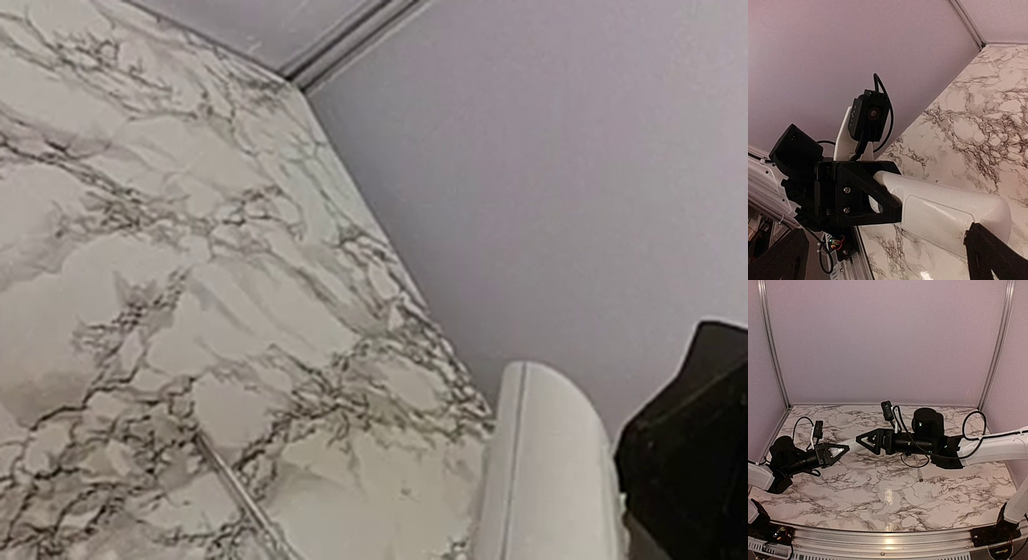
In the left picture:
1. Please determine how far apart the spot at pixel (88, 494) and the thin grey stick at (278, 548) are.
About 0.111 m
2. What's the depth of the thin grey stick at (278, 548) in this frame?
About 0.394 m
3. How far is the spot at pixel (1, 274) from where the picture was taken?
About 0.354 m
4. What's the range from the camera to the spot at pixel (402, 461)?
About 0.564 m
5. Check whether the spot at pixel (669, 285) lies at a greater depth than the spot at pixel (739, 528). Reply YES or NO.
YES
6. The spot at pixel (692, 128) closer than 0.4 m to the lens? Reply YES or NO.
NO
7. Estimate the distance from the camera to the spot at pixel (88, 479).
About 0.325 m
